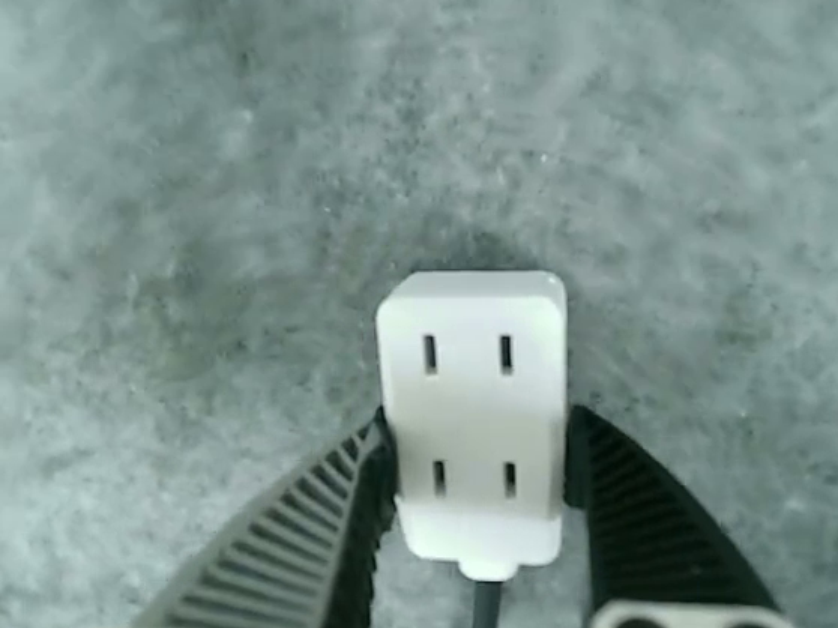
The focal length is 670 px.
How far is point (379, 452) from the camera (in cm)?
10.9
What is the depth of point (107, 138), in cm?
12.3
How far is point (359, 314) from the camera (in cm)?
12.9
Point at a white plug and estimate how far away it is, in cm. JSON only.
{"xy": [472, 343], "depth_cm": 10.3}
